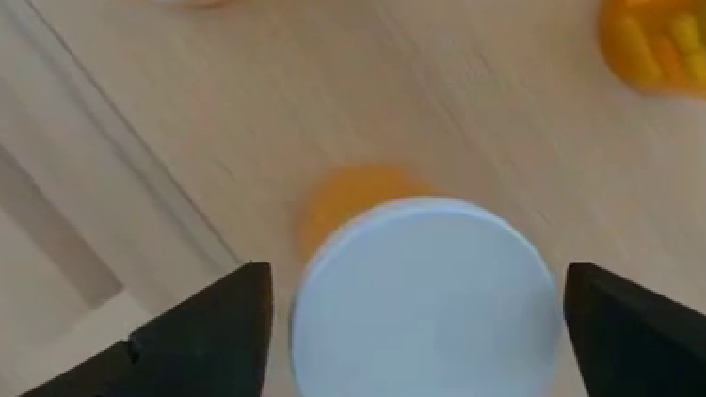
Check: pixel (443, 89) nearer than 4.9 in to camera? No.
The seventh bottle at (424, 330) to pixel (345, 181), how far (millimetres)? 68 mm.
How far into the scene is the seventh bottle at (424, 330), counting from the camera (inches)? 3.9 in.
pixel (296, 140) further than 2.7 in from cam Yes.
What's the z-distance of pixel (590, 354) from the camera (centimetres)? 9.6 cm.
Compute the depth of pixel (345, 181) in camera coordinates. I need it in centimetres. 16.1 cm.
